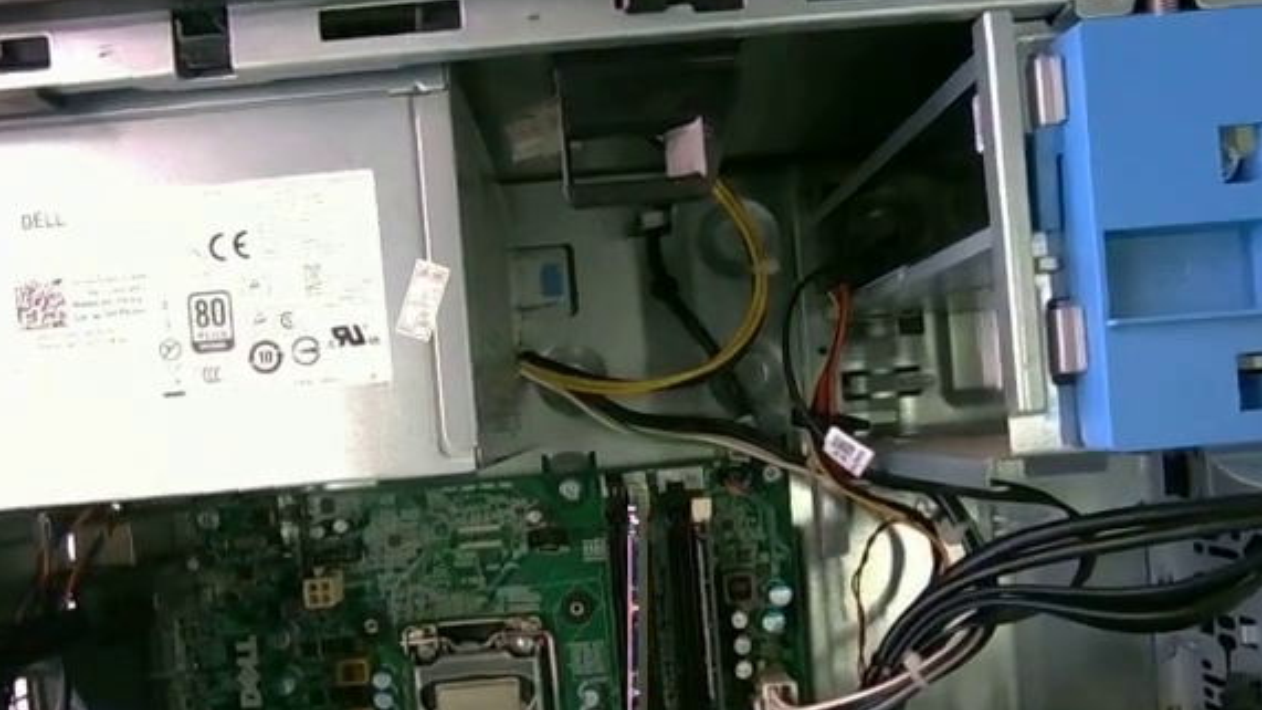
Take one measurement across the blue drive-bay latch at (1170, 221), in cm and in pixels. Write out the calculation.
Physical span ≈ 8.0 cm
Edges: (1155, 16), (1187, 444)
Apparent span = √((1187 - 1155)² + (444 - 16)²) = 429 px
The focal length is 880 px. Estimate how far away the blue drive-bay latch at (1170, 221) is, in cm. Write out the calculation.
Depth = focal length × physical span / apparent span = 880 × 8.0 / 429 = 16.4 cm
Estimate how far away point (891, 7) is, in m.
0.164
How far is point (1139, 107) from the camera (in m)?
0.162
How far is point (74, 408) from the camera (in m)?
0.175
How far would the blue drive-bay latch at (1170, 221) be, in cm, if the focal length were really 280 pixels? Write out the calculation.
Depth = focal length × physical span / apparent span = 280 × 8.0 / 429 = 5.2 cm
